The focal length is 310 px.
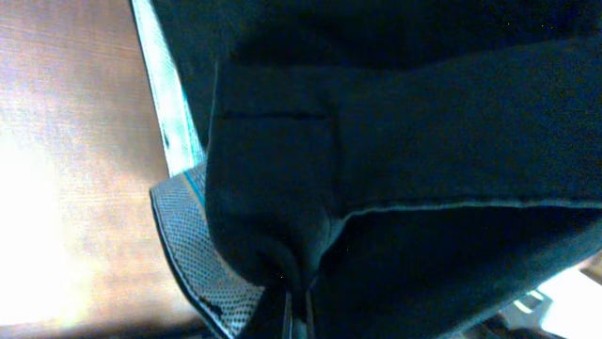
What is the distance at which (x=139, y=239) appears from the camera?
0.251m

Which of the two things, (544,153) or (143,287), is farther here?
(143,287)

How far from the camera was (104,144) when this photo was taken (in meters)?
0.213

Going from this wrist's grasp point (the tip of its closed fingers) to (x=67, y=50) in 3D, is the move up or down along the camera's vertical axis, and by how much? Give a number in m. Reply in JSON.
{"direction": "up", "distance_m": 0.107}

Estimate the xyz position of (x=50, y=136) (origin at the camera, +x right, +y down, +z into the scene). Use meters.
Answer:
(-0.166, -0.022, 0.199)

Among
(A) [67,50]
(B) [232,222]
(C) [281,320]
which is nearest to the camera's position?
(C) [281,320]

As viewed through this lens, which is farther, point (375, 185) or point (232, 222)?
point (375, 185)

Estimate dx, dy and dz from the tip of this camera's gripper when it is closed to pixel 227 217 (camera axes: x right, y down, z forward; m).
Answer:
(-0.027, -0.016, 0.018)

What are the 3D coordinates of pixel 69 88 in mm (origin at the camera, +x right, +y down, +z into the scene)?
(-148, -52, 193)

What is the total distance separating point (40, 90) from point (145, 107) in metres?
0.058

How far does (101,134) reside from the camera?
21.0 cm

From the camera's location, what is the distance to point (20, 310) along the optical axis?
0.776 ft

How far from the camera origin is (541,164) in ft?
0.443

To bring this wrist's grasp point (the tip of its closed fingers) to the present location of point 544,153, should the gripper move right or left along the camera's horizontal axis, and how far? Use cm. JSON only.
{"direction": "right", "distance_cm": 11.0}

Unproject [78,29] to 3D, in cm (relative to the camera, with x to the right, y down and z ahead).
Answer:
(-13.6, -8.5, 18.3)

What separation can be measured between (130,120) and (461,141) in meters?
0.209

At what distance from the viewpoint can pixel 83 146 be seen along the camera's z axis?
0.209m

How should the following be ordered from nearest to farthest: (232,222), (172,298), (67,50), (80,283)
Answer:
(232,222) < (67,50) < (80,283) < (172,298)

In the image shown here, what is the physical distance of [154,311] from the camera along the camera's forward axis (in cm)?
28.5

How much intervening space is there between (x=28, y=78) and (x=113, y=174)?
0.076 m

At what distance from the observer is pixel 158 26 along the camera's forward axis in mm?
187

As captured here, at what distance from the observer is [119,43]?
0.194m

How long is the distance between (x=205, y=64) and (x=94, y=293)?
21.4 centimetres

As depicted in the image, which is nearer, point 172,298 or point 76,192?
point 76,192

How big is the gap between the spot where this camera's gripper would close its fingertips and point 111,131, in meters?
0.186

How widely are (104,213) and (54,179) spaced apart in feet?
0.133
